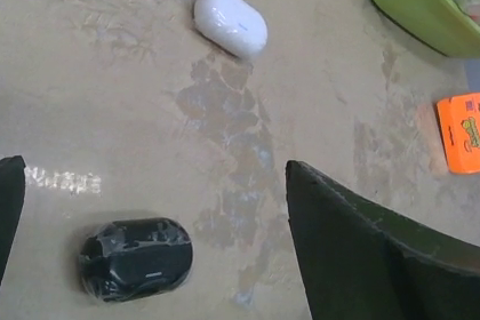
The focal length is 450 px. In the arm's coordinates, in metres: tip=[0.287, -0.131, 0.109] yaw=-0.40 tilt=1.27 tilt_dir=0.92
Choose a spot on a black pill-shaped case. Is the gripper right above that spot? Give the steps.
Black pill-shaped case: pixel (130, 258)
Spot straight below the gripper: (33, 197)
Error right in the picture ≈ 0.043 m
Error up in the picture ≈ -0.029 m
Picture right, in the arm's axes = (cos(yaw), sin(yaw)) = (cos(-0.40), sin(-0.40)) = (0.921, -0.389)
Picture up, in the arm's axes = (-sin(yaw), cos(yaw)) = (0.389, 0.921)
Move = error right × picture right + error up × picture up = 0.043 × (0.921, -0.389) + (-0.029) × (0.389, 0.921) = (0.028, -0.043) m
Target = tip + move = (0.287, -0.131) + (0.028, -0.043) = (0.315, -0.174) m
Length of the move = √(0.028² + (-0.043)²) = 0.051 m
Lined up (within 0.02 m)? 0.051 ≥ 0.02, so no
